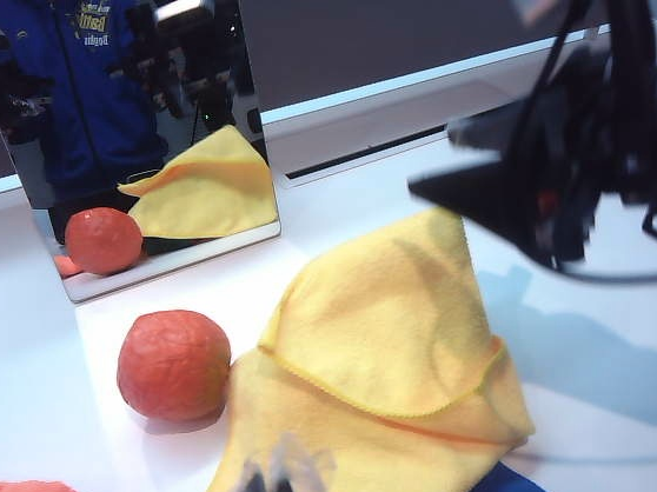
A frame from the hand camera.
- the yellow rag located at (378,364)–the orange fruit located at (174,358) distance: 12.0 cm
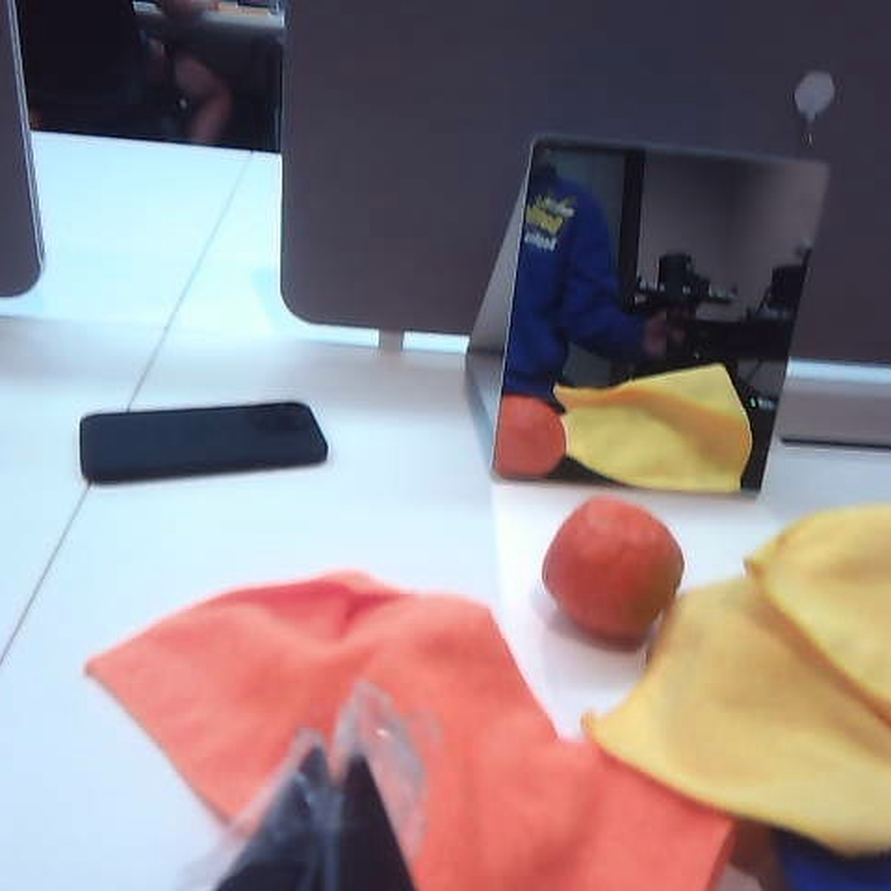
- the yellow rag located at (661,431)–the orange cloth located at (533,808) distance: 32.5 cm
